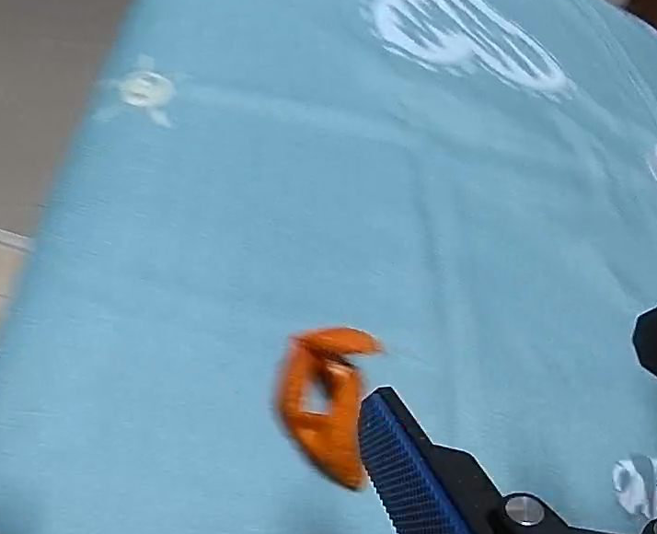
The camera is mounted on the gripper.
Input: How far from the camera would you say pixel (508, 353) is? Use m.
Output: 0.226 meters
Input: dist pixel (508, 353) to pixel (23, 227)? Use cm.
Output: 105.4 centimeters
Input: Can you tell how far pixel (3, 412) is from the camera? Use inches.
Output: 6.0 inches
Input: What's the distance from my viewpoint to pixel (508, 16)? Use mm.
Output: 407 millimeters
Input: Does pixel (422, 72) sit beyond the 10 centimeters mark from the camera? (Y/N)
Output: Y
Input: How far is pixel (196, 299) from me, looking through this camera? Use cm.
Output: 19.4 centimeters
